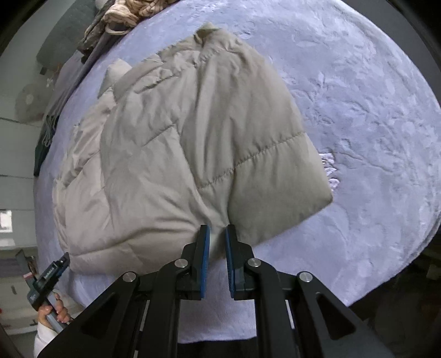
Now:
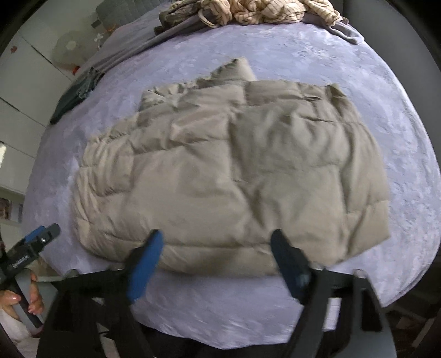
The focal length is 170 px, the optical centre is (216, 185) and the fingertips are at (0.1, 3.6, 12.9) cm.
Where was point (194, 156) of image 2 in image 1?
[84, 176]
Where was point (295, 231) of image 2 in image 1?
[131, 227]
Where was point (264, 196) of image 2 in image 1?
[111, 197]
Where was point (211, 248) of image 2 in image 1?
[97, 251]
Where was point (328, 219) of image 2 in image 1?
[165, 203]
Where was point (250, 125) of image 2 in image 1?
[105, 130]
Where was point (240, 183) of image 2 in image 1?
[105, 189]
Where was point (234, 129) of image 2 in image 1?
[99, 140]
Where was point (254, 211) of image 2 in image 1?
[109, 212]
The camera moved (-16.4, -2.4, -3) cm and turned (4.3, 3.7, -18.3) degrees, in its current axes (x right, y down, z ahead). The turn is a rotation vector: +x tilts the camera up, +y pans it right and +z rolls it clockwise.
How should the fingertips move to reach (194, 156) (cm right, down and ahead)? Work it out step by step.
In image 1: (84, 176)
Lens distortion: too large to triangulate
Depth by eye ≈ 21.0 cm
Right of the camera = (x - centre x) · depth / focal length = (194 - 216) · 21.0 / 170 = -2.7 cm
Down from the camera = (y - centre y) · depth / focal length = (156 - 185) · 21.0 / 170 = -3.6 cm
From the fingertips = (right, down, depth) - fingertips = (-2.7, -3.6, 21.0) - (0.1, 3.6, 12.9) = (-2.8, -7.2, 8.1) cm
Between the fingers? no
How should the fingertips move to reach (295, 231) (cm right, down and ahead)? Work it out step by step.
In image 1: (131, 227)
Lens distortion: too large to triangulate
Depth by eye ≈ 15.2 cm
Right of the camera ≈ 8.0 cm
Down from the camera ≈ 4.6 cm
From the fingertips = (right, down, depth) - fingertips = (8.0, 4.6, 15.2) - (0.1, 3.6, 12.9) = (7.9, 1.0, 2.3) cm
Between the fingers? no
